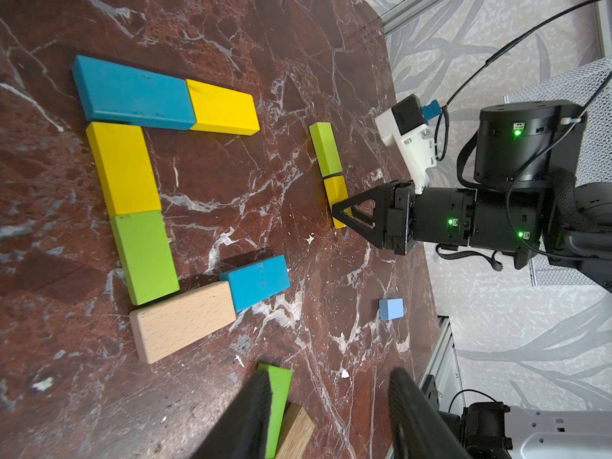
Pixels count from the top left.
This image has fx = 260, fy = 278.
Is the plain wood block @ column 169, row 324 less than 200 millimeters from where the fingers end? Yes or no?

Yes.

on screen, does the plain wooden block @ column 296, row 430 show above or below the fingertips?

Below.

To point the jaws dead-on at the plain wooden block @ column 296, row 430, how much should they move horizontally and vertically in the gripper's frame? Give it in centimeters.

Left by 2.9 centimeters, then down by 16.2 centimeters.

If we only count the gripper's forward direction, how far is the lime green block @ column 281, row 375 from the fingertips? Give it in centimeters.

8.7 centimeters.

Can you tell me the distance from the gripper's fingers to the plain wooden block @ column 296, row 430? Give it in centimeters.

17.9 centimeters.

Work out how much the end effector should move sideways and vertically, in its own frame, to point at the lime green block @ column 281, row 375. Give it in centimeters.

Left by 4.2 centimeters, then down by 11.5 centimeters.

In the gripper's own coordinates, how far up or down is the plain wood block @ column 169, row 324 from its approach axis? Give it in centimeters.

Down by 3.2 centimeters.

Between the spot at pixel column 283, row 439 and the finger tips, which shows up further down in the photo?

The spot at pixel column 283, row 439.

